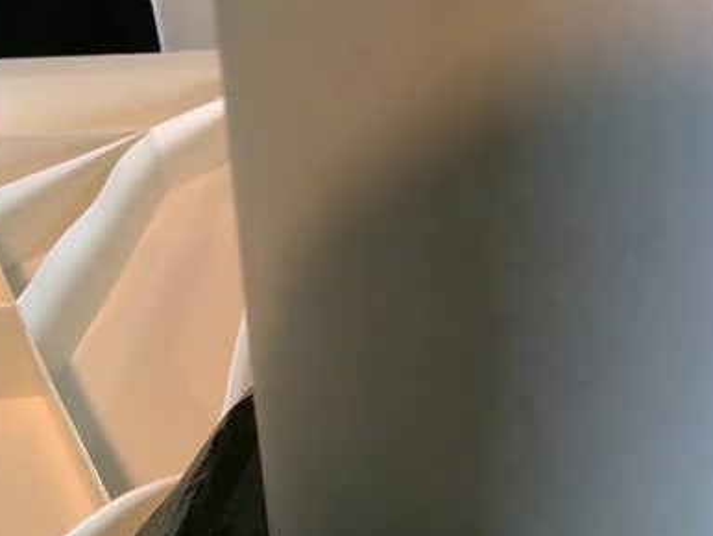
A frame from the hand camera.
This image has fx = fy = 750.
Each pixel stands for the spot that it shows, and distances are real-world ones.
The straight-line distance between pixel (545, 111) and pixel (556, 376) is seventeen millimetres.
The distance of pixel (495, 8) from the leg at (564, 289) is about eighteen millimetres.
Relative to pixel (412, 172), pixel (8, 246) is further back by two hundred forty-seven millimetres.
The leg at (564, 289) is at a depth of forty-seven millimetres.
